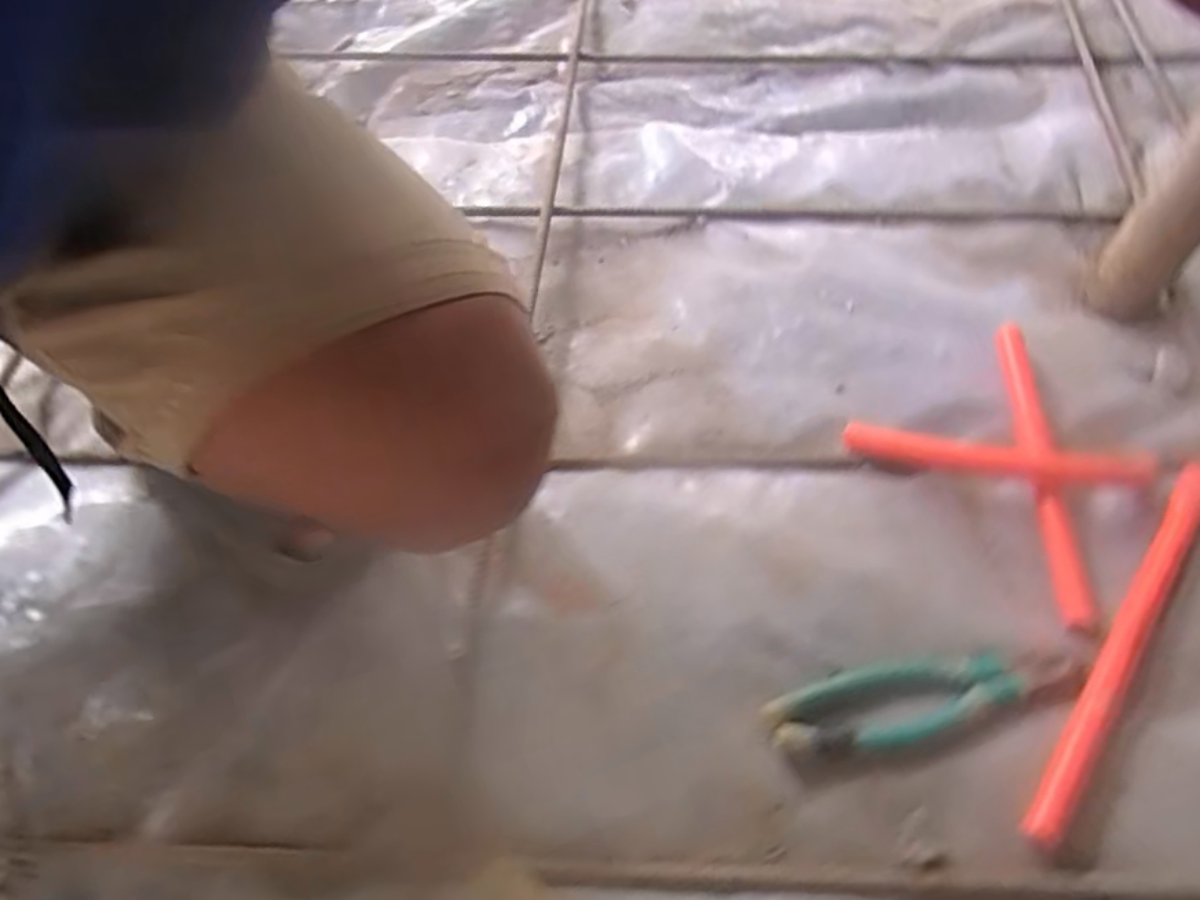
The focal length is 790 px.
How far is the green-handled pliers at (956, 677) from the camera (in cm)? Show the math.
Edge pixels: (761, 708), (1079, 677)
True size across the line of sight ~ 20.8 cm
Size in pixels = sqrt((1079 - 761)**2 + (708 - 677)**2) = 320 px
Depth = focal length * true size / size in pixels = 790 * 20.8 / 320 = 51.4 cm
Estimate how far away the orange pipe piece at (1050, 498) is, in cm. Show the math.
Edge pixels: (1004, 323), (1083, 630)
True size across the line of sight ~ 24.1 cm
Size in pixels = sqrt((1083 - 1004)**2 + (630 - 323)**2) = 317 px
Depth = focal length * true size / size in pixels = 790 * 24.1 / 317 = 60.1 cm
